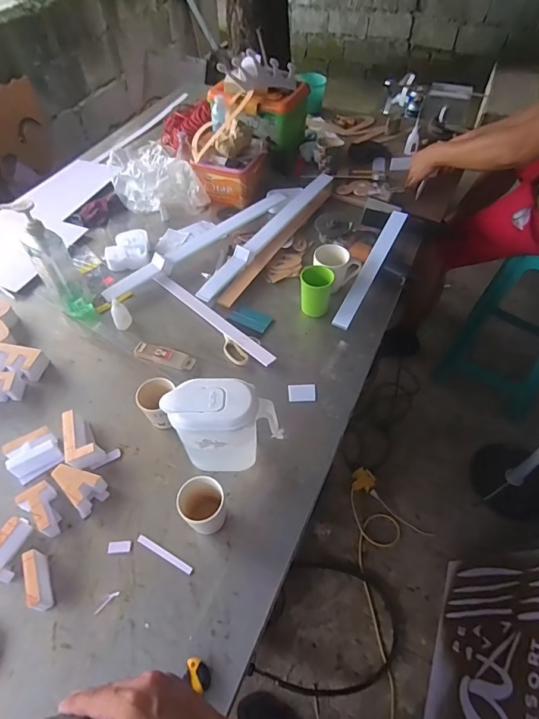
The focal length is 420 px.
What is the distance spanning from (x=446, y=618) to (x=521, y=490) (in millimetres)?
524

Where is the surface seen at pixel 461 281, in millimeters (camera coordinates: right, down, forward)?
(992, -404, 2168)

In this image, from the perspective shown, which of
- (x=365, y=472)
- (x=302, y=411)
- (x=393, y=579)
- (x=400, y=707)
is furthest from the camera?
(x=365, y=472)

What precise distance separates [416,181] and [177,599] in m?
1.26

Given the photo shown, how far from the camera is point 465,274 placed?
7.050 ft

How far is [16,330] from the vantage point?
1021 mm

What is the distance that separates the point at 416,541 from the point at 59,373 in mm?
1224

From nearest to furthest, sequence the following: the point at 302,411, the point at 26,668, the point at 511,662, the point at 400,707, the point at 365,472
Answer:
the point at 26,668, the point at 302,411, the point at 511,662, the point at 400,707, the point at 365,472

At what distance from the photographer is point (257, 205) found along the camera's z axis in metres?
1.26

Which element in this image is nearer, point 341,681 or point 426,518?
point 341,681

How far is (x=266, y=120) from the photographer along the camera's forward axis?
1373mm

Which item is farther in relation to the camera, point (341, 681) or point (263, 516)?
point (341, 681)

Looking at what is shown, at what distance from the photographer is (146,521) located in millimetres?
731

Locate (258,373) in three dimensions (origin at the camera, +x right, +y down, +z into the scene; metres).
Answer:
(-0.024, 0.030, 0.910)

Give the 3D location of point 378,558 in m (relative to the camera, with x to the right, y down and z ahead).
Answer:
(0.360, 0.660, 1.391)

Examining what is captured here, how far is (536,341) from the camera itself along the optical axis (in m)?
1.67

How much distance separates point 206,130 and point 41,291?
723mm

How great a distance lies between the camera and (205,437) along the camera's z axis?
66.7cm

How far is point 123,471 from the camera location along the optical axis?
2.587 feet

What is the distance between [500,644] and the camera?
40.44 inches

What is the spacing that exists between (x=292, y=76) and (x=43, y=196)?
35.29 inches

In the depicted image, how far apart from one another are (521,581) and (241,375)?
2.889 feet

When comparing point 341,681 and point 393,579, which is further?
point 393,579
